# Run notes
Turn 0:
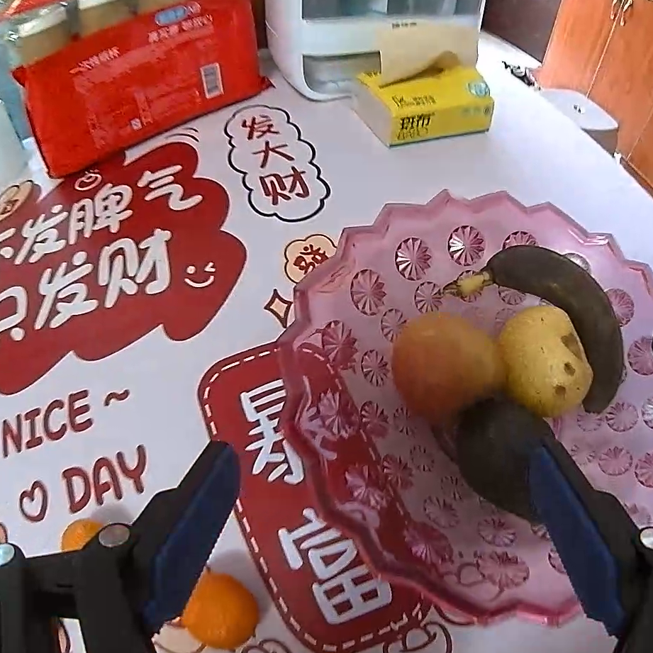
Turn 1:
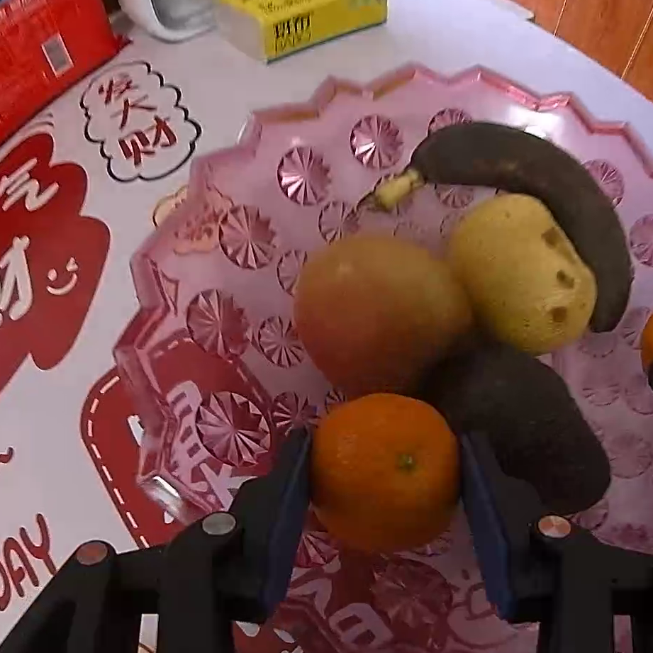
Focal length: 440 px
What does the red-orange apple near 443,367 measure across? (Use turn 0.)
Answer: 2.4 in
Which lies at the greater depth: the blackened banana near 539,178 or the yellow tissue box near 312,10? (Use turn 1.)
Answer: The yellow tissue box
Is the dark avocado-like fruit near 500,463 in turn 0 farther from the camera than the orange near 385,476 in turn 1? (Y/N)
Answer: Y
